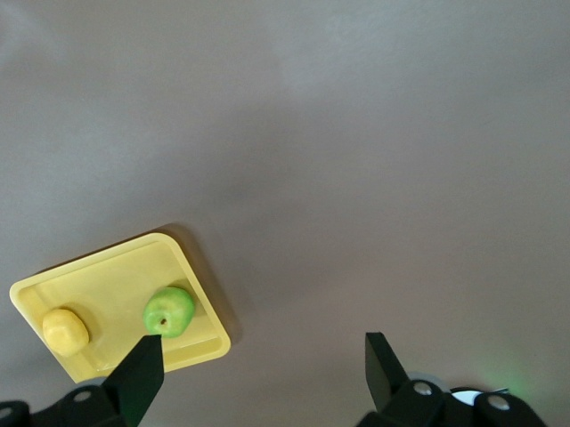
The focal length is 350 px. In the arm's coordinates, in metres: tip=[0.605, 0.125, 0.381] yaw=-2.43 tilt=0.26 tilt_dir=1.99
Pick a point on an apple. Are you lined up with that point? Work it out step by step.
Apple: at (169, 311)
Spot straight below the gripper: (295, 164)
Error right in the picture: about -0.200 m
Error up in the picture: about -0.223 m
Picture right, in the arm's axes = (cos(yaw), sin(yaw)) = (cos(-2.43), sin(-2.43)) = (-0.757, -0.653)
Picture up, in the arm's axes = (-sin(yaw), cos(yaw)) = (0.653, -0.757)
Move = error right * picture right + error up * picture up = -0.200 * (-0.757, -0.653) + (-0.223) * (0.653, -0.757) = (0.006, 0.299) m
Goal = tip + move = (0.605, 0.125) + (0.006, 0.299) = (0.611, 0.424) m
Length of the move = sqrt(0.006^2 + 0.299^2) = 0.299 m
Lined up (within 0.02 m)? 0.299 >= 0.02, so no
